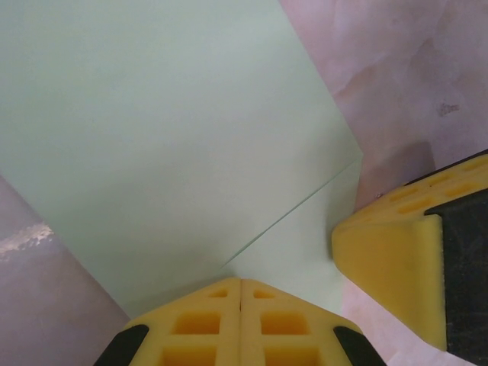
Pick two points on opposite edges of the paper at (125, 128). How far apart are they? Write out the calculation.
Actual size ~ 9.7 cm
Opposite edges: (17, 189), (294, 33)
Size in the image = sqrt((294 - 17)**2 + (189 - 33)**2) = 318 px
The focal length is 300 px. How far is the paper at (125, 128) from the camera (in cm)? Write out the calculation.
Distance = focal length * actual size / size in the image = 300 * 9.7 / 318 = 9.2 cm
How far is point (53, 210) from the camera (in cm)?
7.8
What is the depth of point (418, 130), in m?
0.12
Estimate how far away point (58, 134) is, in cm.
7.9
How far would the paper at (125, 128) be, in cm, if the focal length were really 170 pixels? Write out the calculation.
Distance = focal length * actual size / size in the image = 170 * 9.7 / 318 = 5.2 cm
